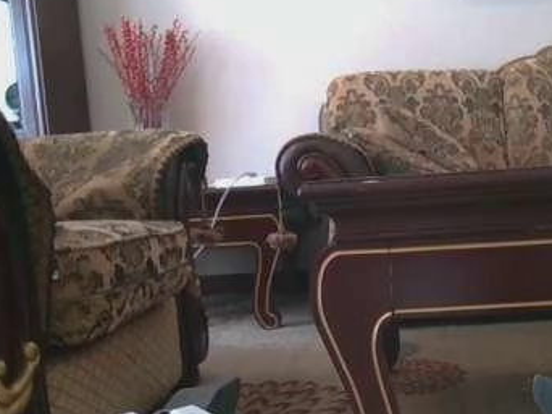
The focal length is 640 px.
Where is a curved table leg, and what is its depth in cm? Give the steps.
Pixel: (351, 287)
Opposite edges: (328, 351), (392, 343)
Size in pixels = √((392 − 328)² + (351 − 343)²) = 64 px
Real size ≈ 9.7 cm
Depth = focal length × real size / size in pixels = 640 × 9.7 / 64 = 97.0 cm
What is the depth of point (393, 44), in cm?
295.9
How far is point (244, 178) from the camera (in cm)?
225.4
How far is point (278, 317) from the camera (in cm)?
229.7
